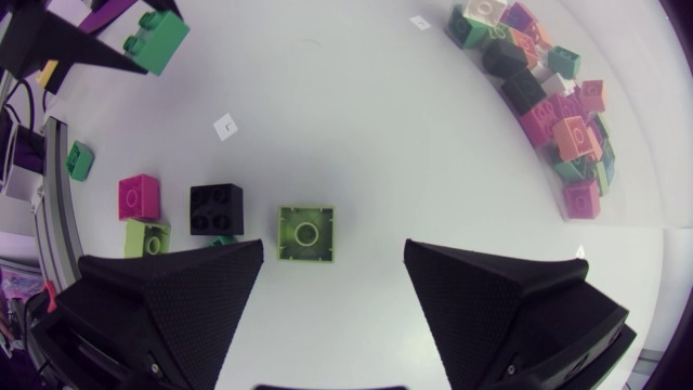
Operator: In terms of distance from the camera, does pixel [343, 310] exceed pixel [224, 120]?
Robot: no
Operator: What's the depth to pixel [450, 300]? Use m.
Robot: 0.066 m
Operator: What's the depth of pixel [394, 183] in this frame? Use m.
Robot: 0.159 m
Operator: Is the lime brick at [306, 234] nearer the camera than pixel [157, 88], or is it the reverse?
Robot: the lime brick at [306, 234]
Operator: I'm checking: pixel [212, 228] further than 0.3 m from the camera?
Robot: no
